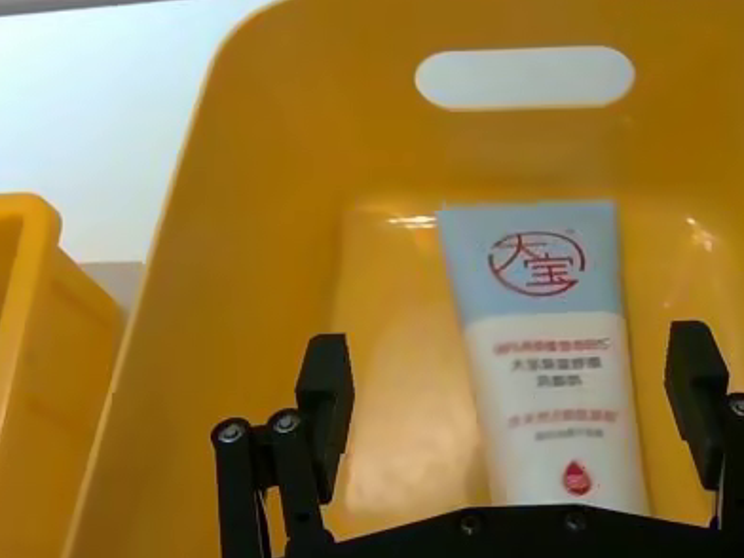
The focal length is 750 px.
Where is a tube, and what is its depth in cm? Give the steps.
Pixel: (534, 270)
Edge pixels: (471, 369), (628, 352)
Apparent size = √((628 - 471)² + (369 - 352)²) = 158 px
Actual size ≈ 6.3 cm
Depth = focal length · actual size / apparent size = 750 · 6.3 / 158 = 29.9 cm
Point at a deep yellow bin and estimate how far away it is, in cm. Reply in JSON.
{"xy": [739, 156], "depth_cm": 30.4}
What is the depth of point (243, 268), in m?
0.26
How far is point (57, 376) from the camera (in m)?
0.27
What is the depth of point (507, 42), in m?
0.27
